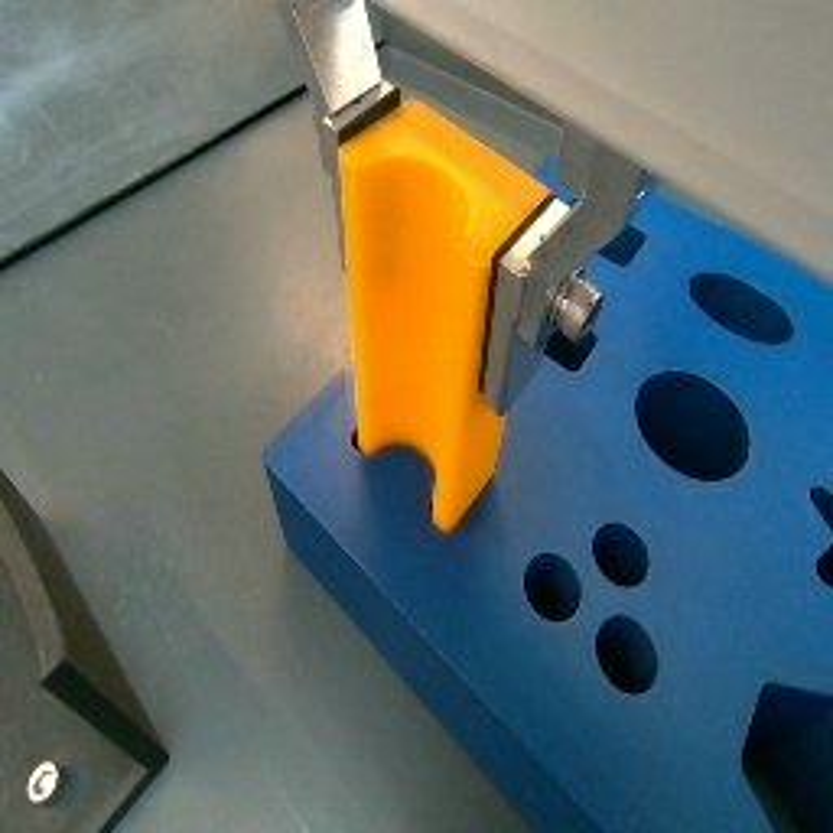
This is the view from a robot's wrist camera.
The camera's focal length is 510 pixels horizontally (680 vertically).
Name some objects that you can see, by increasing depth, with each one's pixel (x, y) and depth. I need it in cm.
black plastic part: [66, 697], 13.9 cm
blue block with holes: [629, 626], 16.3 cm

